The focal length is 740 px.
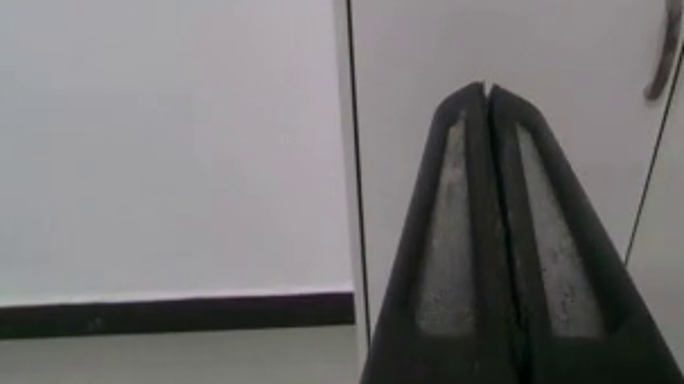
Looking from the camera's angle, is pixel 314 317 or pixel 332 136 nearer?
pixel 332 136

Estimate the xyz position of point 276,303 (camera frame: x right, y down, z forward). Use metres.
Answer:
(-0.082, 0.142, 0.983)

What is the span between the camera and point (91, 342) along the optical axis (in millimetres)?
1024

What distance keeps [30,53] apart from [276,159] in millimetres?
263

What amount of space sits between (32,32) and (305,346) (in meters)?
0.503

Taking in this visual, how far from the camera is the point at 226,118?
79.7 cm

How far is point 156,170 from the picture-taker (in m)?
0.847

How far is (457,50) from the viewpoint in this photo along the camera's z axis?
0.451m

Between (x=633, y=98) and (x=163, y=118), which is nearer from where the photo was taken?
(x=633, y=98)

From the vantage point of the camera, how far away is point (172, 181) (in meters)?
0.857

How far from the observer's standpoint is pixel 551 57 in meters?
0.458

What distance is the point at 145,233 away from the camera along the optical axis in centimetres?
91.2

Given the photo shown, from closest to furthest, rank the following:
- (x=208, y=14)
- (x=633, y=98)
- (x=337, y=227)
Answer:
(x=633, y=98) < (x=208, y=14) < (x=337, y=227)

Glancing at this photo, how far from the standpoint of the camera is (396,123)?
1.596ft

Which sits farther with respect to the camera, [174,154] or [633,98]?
[174,154]

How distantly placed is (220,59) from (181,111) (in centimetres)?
7.8

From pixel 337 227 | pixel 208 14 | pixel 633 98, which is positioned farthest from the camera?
pixel 337 227

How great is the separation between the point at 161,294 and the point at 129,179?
191 mm

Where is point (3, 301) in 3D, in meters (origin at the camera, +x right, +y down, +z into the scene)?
(-0.419, 0.134, 0.989)

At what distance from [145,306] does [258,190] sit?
0.242 m

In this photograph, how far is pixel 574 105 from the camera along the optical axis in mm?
484

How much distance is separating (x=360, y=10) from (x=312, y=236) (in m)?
0.515

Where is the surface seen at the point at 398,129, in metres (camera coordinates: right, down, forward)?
(0.038, -0.041, 0.489)
